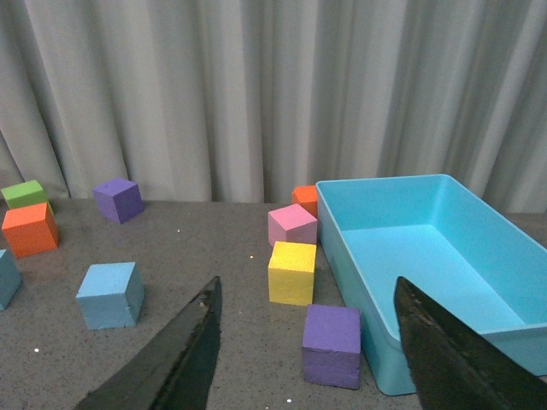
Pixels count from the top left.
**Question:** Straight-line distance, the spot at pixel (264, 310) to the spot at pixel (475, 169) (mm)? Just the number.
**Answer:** 501

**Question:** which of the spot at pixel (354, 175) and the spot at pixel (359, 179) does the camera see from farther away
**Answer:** spot at pixel (354, 175)

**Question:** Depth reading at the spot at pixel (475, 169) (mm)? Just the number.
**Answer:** 657

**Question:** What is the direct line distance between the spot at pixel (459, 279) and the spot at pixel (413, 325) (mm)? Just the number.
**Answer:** 482

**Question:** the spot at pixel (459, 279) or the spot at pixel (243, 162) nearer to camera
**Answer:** spot at pixel (459, 279)

